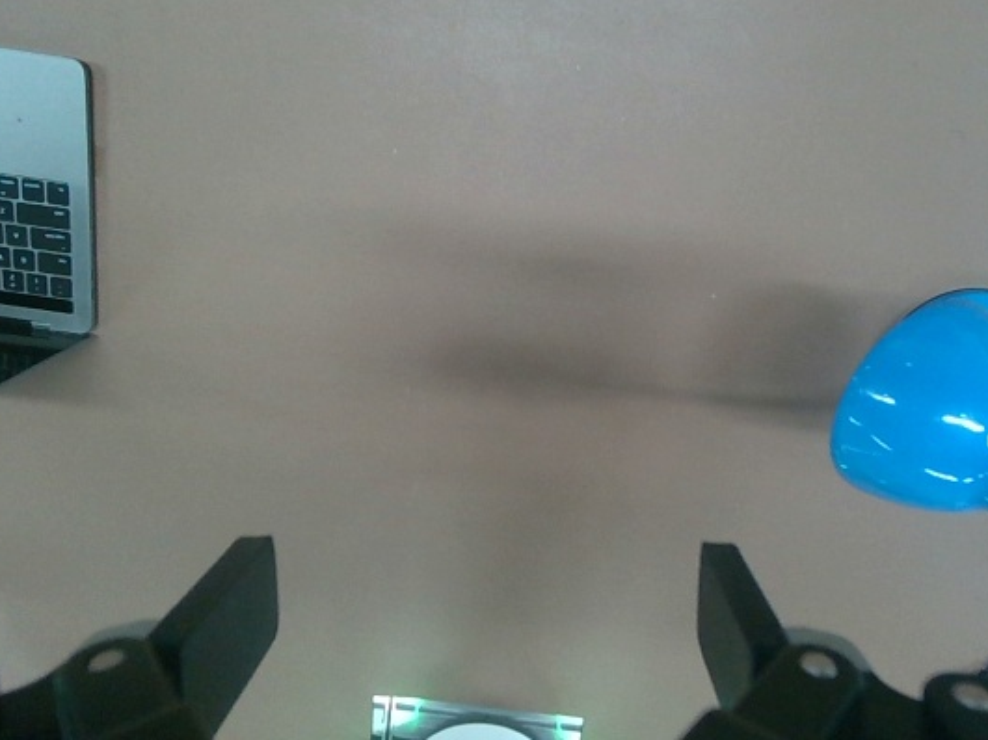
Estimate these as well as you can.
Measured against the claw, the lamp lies right.
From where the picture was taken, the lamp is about 13.2 in away.
